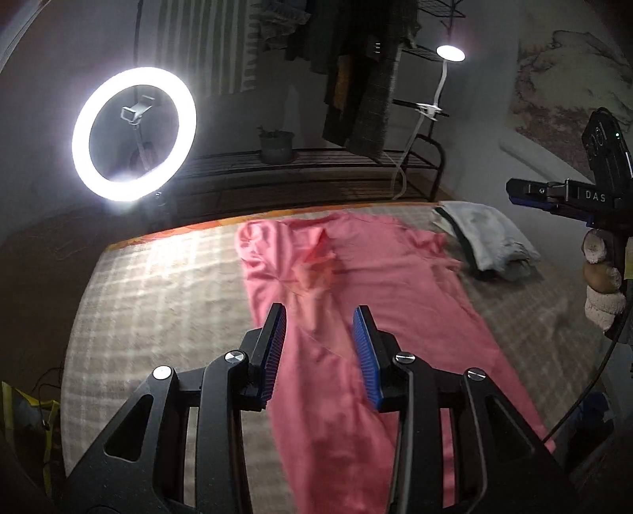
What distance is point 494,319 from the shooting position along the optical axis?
1.141ft

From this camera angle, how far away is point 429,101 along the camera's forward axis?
4.430 feet

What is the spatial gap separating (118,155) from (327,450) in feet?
1.601

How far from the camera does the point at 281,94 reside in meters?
1.126

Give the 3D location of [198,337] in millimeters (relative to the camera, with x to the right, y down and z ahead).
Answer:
(-170, 120, 302)

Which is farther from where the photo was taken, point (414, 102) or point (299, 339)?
point (414, 102)

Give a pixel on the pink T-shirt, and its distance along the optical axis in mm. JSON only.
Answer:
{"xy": [335, 303], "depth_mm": 336}

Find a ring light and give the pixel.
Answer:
[134,134]

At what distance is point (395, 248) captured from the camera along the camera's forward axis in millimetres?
459

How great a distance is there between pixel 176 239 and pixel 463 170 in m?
1.649

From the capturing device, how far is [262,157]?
98.4cm

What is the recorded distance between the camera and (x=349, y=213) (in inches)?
20.86

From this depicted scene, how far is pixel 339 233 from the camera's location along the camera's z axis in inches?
19.01

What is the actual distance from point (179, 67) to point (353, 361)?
1.013m

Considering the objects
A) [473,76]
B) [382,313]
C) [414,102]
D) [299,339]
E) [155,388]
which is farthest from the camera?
[414,102]

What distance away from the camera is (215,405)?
0.062 m

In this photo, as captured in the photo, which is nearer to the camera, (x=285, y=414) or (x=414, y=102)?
(x=285, y=414)

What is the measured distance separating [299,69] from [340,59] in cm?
41.6

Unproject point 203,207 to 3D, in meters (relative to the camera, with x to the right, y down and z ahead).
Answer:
(-0.557, -0.216, 1.078)
